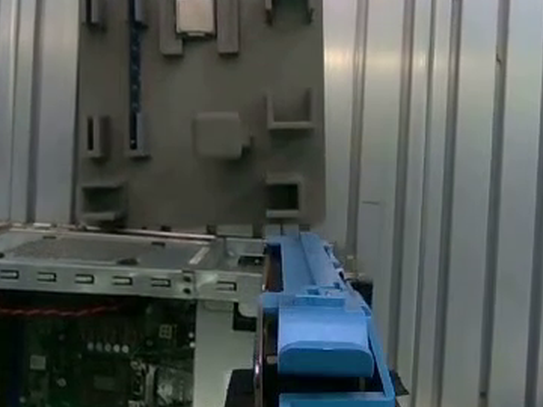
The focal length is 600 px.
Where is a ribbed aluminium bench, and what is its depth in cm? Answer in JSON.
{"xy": [516, 100], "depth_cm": 50.9}
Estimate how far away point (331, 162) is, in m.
0.51
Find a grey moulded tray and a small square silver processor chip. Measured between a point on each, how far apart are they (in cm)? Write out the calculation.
Grey moulded tray: at (201, 92), depth ≈ 50.7 cm
Small square silver processor chip: at (195, 14), depth ≈ 49.7 cm
Offset in the image plane ≈ 6.4 cm
Depth offset = 50.7 − 49.7 = 1.0 cm
Total distance = √(offset in the image plane² + depth offset²) = √(6.4² + 1.0²) = 6.5 cm
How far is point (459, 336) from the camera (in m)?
0.51
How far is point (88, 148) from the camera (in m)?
0.49
